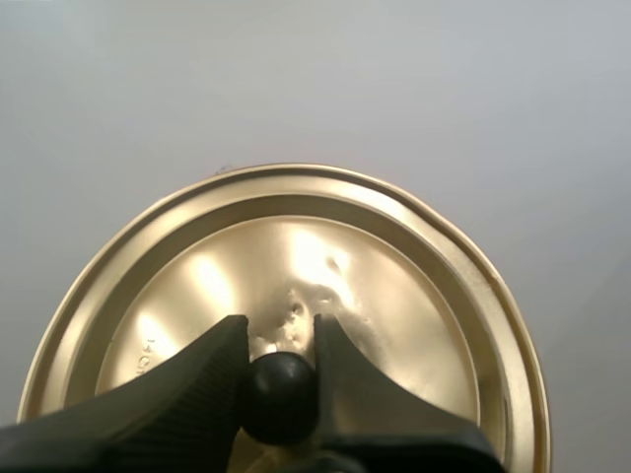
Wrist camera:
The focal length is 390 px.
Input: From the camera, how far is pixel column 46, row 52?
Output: 30.5 centimetres from the camera.
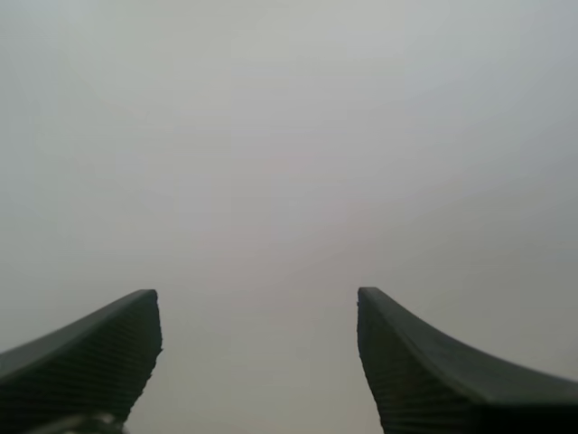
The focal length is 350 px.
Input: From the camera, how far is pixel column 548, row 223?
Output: 36.0 centimetres from the camera.
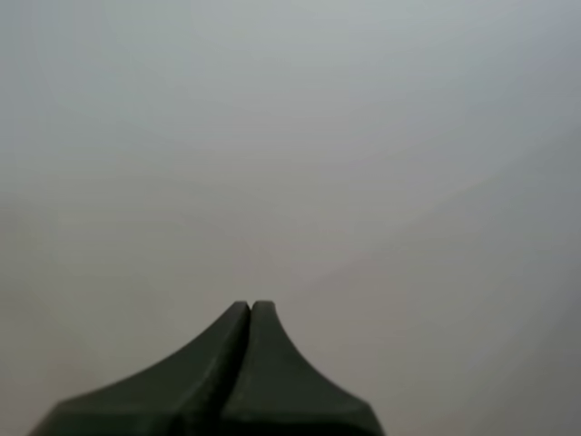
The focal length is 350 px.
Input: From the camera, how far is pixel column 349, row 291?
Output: 37.2 centimetres from the camera.
